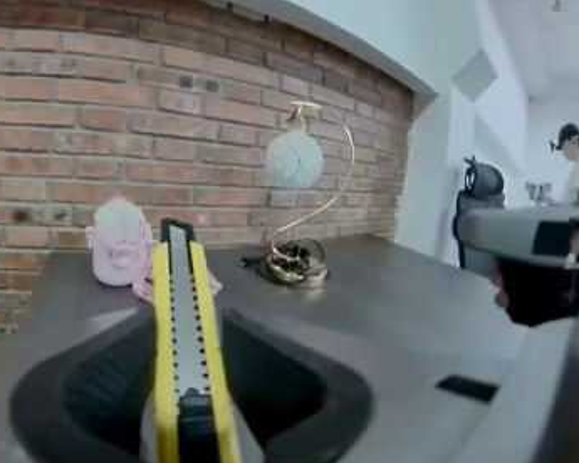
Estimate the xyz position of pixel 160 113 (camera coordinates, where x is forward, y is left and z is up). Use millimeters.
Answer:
(490, 286, 276)

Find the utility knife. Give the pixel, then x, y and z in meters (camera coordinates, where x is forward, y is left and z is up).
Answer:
[190, 327], at (0.103, 0.040, -0.044)

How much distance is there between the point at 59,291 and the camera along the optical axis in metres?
0.321

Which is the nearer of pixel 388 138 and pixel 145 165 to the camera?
pixel 145 165

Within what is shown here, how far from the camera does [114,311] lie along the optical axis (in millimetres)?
340

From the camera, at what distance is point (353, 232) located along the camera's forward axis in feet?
3.642

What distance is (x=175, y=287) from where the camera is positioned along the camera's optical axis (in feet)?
0.357

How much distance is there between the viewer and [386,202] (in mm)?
1230

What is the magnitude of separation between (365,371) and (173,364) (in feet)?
1.169

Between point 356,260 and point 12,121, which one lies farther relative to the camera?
point 356,260

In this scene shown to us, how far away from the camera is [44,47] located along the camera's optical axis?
0.874 feet

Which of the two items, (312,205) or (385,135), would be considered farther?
(385,135)

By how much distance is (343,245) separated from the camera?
952 millimetres

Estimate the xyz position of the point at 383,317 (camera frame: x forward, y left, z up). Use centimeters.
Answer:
(53.1, -19.1, -17.1)

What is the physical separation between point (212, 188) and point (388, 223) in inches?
37.21

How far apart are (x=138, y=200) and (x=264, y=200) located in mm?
371

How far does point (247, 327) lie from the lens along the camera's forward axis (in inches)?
3.71

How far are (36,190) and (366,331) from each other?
73.0cm
